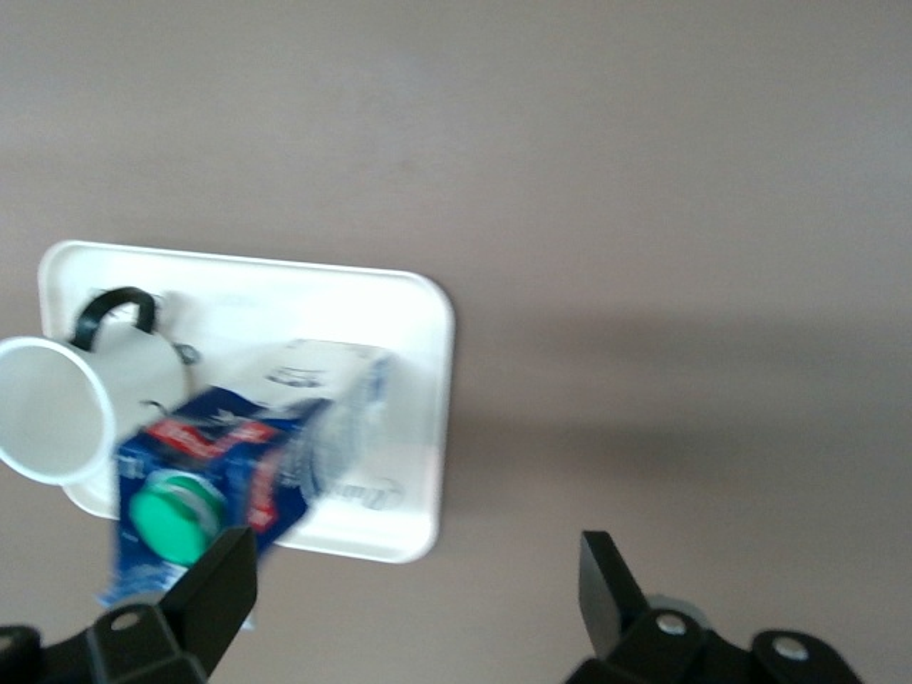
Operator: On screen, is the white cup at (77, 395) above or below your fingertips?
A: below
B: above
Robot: B
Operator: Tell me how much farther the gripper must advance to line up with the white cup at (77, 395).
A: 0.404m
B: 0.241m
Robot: B
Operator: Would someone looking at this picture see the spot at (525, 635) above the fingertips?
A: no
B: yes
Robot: A
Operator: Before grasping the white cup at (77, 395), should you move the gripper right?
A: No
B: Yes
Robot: A
